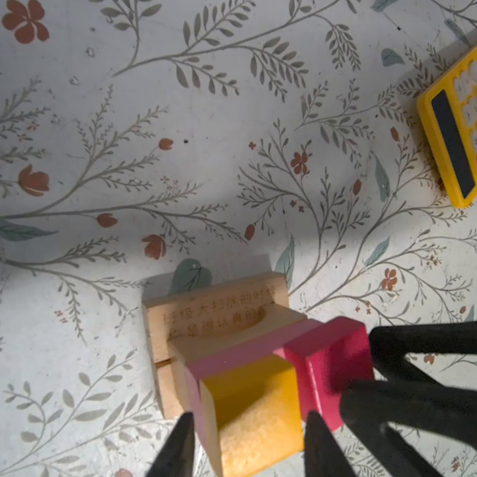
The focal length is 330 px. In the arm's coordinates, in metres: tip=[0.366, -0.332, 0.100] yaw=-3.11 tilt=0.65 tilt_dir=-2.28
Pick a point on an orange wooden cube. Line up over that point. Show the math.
Orange wooden cube: at (251, 422)
Where the gripper would land: (232, 418)
Offset right in the picture: about 0.007 m
Offset up in the picture: about -0.003 m
Picture right, in the arm's axes = (cos(yaw), sin(yaw)) = (cos(-3.11), sin(-3.11)) = (-1.000, -0.032)
Picture up, in the arm's axes = (-sin(yaw), cos(yaw)) = (0.032, -1.000)
Move = offset right * picture right + offset up * picture up = 0.007 * (-1.000, -0.032) + (-0.003) * (0.032, -1.000) = (-0.007, 0.003) m
Target = tip + move = (0.366, -0.332) + (-0.007, 0.003) = (0.359, -0.329) m
Length of the move = sqrt((-0.007)^2 + 0.003^2) = 0.008 m
Lined up already (within 0.02 m)? 0.008 < 0.02, so yes
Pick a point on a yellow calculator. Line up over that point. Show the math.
Yellow calculator: at (470, 117)
Where the gripper would land: (232, 418)
Offset right in the picture: about 0.218 m
Offset up in the picture: about 0.137 m
Picture right, in the arm's axes = (cos(yaw), sin(yaw)) = (cos(-3.11), sin(-3.11)) = (-1.000, -0.032)
Picture up, in the arm's axes = (-sin(yaw), cos(yaw)) = (0.032, -1.000)
Move = offset right * picture right + offset up * picture up = 0.218 * (-1.000, -0.032) + 0.137 * (0.032, -1.000) = (-0.214, -0.144) m
Target = tip + move = (0.366, -0.332) + (-0.214, -0.144) = (0.152, -0.476) m
Length of the move = sqrt((-0.214)^2 + (-0.144)^2) = 0.258 m
Lined up already (within 0.02 m)? 0.258 >= 0.02, so no
